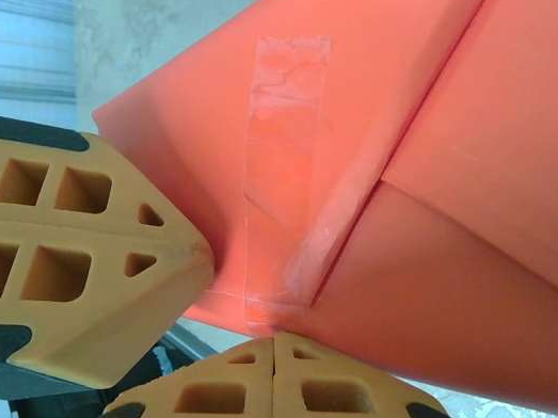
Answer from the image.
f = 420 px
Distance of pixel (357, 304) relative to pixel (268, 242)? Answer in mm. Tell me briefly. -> From pixel (268, 242) to pixel (357, 304) it is 22 millimetres.
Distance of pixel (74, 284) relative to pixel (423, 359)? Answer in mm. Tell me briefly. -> From pixel (423, 359) to pixel (74, 284) it is 69 millimetres.
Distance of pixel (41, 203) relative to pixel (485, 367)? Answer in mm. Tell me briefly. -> From pixel (485, 367) to pixel (41, 203) it is 85 millimetres.
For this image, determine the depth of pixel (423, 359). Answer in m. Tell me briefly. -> In camera coordinates, pixel (423, 359) has a depth of 0.071 metres.
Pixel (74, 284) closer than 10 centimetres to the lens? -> yes
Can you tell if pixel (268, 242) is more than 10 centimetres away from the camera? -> no
